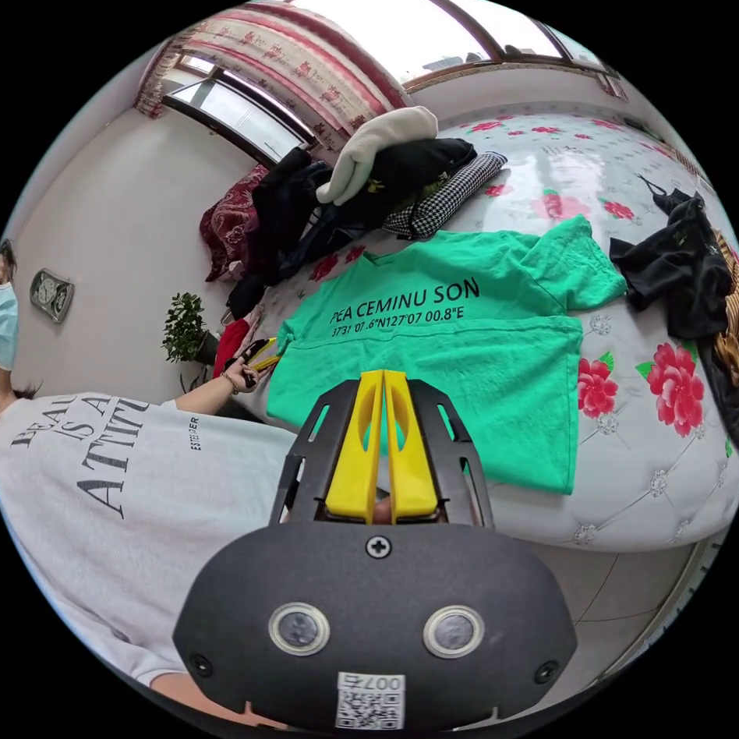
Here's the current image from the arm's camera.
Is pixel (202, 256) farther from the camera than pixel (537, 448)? Yes
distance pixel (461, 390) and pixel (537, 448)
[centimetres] 13.6 cm
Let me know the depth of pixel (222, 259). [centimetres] 142.3 cm
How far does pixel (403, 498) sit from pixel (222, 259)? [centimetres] 204.3 cm
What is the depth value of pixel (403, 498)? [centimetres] 6.0 cm
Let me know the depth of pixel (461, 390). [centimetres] 30.7 cm
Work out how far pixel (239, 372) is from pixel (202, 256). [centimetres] 157.6 cm
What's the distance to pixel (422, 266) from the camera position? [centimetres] 44.8 cm
